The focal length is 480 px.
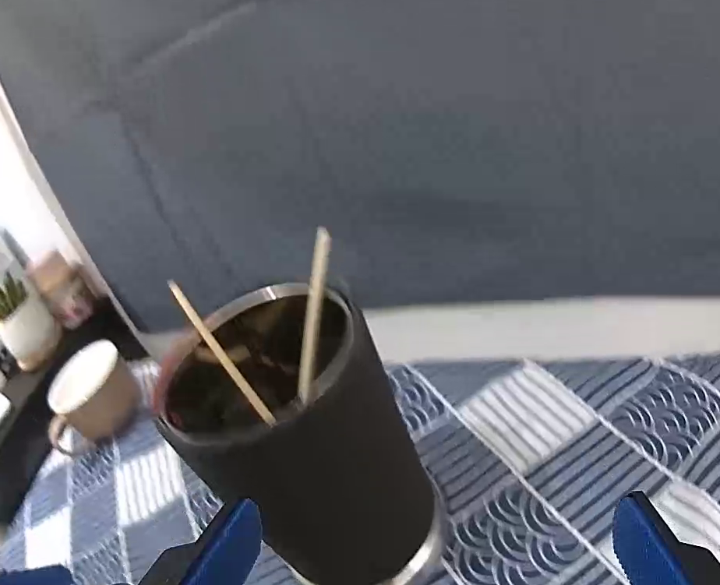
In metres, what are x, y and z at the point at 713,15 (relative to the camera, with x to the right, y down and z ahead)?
(0.215, -0.197, 0.211)

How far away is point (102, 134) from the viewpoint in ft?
1.429

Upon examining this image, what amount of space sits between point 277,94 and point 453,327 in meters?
0.256

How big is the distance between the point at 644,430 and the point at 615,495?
57 millimetres

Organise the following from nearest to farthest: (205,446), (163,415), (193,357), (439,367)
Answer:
(205,446) → (163,415) → (193,357) → (439,367)

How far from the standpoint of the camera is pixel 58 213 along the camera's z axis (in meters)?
0.540

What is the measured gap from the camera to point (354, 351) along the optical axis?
189mm

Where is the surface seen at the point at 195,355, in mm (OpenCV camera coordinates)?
(-84, 30, 234)

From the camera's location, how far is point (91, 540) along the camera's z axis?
1.145ft

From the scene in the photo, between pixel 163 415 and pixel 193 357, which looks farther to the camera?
pixel 193 357

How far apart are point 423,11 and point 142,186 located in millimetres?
328

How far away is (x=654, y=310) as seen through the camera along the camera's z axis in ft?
1.184

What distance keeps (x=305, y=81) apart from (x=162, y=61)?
0.461 feet

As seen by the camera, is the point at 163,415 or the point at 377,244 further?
the point at 377,244

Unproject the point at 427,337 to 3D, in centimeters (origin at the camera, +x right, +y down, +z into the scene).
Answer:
(6.1, 4.1, 43.3)

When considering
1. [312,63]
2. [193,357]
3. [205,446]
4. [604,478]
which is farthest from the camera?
[312,63]

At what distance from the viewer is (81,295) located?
577mm

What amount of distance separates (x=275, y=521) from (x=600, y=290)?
322 mm

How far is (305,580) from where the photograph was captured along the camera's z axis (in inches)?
10.40

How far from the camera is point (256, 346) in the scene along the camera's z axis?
254 mm

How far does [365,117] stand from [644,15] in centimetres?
21.4

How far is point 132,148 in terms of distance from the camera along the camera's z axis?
1.430 ft

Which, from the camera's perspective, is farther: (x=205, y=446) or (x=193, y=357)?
(x=193, y=357)
